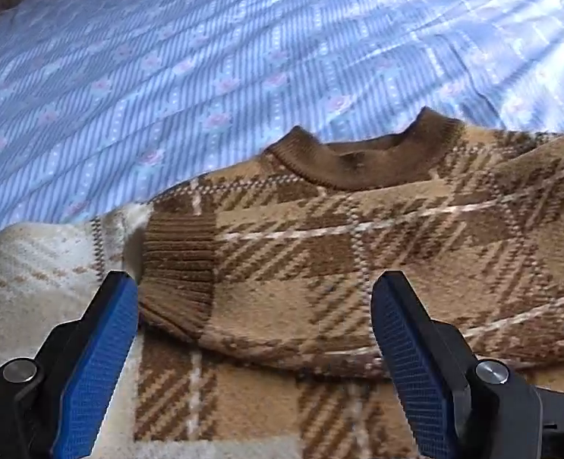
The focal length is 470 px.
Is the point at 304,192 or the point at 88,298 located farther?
the point at 304,192

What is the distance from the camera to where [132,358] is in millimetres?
241

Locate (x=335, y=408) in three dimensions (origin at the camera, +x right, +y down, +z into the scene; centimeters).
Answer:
(2.6, 8.7, 21.7)

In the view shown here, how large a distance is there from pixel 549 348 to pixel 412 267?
0.091 metres

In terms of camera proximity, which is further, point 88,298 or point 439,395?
point 88,298

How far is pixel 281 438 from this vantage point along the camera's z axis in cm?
20.9

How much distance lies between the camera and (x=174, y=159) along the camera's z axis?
36.0 cm

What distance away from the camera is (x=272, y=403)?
0.730 feet

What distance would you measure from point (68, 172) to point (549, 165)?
0.361 meters

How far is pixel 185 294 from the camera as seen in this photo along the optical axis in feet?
0.869

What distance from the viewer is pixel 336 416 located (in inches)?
8.41

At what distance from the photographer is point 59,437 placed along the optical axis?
6.7 centimetres

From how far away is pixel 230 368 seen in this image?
238 millimetres

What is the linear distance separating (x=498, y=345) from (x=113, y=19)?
2.350ft

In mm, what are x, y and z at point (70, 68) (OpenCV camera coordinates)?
(-275, -203, 540)

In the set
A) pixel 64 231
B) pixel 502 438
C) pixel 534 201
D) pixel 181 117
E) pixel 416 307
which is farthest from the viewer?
pixel 181 117

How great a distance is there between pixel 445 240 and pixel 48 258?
245 millimetres

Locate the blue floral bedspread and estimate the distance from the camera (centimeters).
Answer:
(248, 26), 55.4 centimeters
